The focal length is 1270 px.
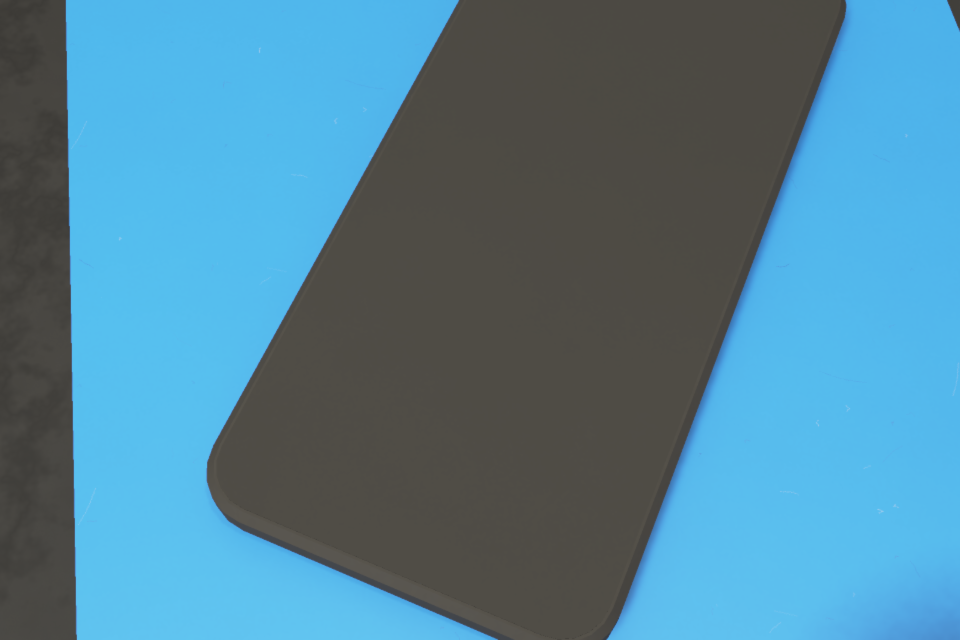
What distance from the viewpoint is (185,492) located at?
8.75 inches

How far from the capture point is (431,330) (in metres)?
0.23

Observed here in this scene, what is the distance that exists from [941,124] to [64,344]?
581 mm

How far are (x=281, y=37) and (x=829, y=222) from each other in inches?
4.66

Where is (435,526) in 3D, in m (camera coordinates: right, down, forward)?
(-0.007, 0.034, 0.211)

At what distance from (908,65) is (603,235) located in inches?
3.18

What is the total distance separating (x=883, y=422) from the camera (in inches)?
9.01

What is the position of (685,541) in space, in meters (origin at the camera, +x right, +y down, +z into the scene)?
(0.035, 0.038, 0.219)

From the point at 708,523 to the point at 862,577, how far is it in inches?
1.07

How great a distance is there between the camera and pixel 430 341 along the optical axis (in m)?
0.23

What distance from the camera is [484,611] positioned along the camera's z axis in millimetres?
205

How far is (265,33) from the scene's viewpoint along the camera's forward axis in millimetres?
267

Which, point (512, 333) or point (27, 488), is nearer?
point (512, 333)

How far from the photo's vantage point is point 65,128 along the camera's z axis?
79.9 cm

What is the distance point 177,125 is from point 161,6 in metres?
0.03

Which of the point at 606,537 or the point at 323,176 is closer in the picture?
the point at 606,537

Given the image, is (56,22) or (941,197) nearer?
(941,197)

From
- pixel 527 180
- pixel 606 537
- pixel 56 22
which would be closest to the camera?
pixel 606 537

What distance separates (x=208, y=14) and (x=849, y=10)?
0.446 ft

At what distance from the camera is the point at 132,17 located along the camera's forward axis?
269 millimetres

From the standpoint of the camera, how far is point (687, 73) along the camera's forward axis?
0.830 ft

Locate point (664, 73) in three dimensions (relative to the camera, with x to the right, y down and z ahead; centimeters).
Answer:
(3.7, -4.9, 25.3)

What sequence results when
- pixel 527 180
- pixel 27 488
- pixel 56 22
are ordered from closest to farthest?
pixel 527 180, pixel 27 488, pixel 56 22
